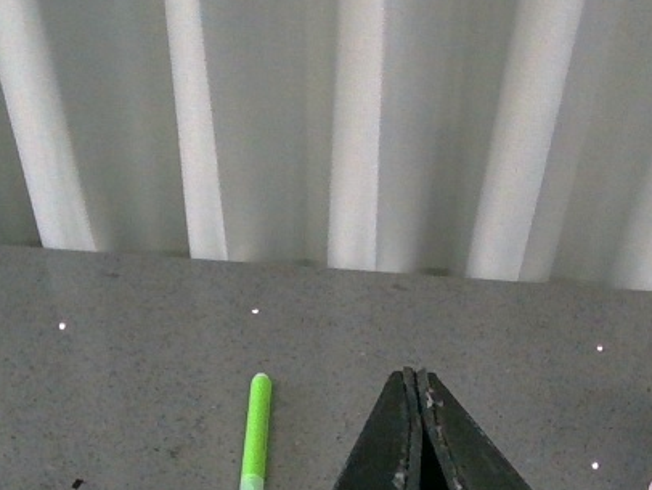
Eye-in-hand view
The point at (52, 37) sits 56 cm from the camera.
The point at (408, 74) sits 55 cm from the camera.
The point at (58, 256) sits 68 cm from the camera.
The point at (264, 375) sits 50 cm from the camera.
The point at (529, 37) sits 53 cm from the camera.
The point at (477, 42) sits 56 cm from the camera.
